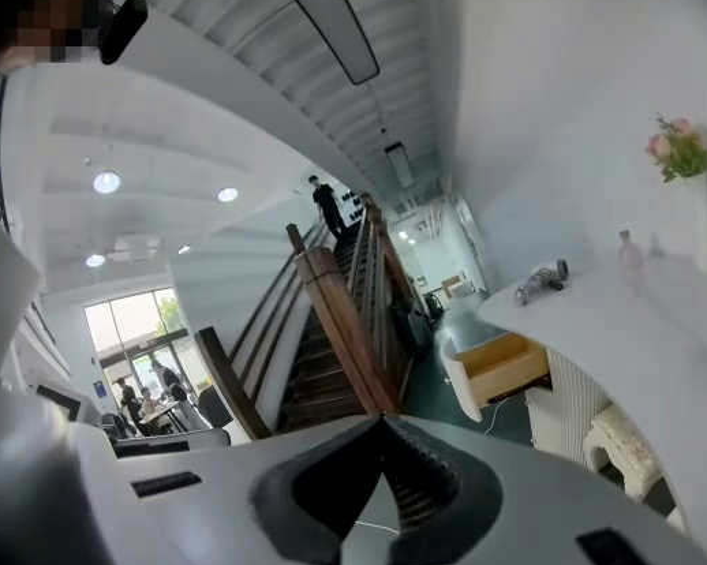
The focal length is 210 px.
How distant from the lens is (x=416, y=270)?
6612 millimetres

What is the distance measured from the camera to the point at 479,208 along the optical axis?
2015 mm

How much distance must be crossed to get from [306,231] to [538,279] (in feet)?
13.410

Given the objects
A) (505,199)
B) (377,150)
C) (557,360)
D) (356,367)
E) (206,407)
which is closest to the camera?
(557,360)

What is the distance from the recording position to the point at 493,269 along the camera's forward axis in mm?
2429

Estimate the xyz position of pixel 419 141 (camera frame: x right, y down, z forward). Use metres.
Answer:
(0.810, -1.909, 2.433)

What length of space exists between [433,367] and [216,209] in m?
7.036

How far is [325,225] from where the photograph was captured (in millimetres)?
4933

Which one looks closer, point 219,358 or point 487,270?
point 219,358

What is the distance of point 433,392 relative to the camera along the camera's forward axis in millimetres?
1426

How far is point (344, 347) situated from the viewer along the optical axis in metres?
0.998

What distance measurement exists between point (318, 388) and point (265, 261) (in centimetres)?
179.2

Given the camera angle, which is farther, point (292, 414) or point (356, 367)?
point (292, 414)

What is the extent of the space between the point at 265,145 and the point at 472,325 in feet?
19.844

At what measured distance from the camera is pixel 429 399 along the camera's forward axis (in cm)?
136.6

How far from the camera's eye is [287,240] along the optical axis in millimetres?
3425

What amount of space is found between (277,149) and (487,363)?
624.0 cm

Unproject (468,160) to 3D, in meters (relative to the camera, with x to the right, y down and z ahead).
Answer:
(1.056, -1.218, 1.685)

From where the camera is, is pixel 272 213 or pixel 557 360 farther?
pixel 272 213

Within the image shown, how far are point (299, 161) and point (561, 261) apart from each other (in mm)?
6272

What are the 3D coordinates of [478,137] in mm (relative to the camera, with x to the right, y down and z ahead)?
(888, -1141, 1250)

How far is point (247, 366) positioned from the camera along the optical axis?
1.812m

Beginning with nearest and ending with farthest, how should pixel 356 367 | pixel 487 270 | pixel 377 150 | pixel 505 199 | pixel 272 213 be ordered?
1. pixel 356 367
2. pixel 505 199
3. pixel 377 150
4. pixel 487 270
5. pixel 272 213
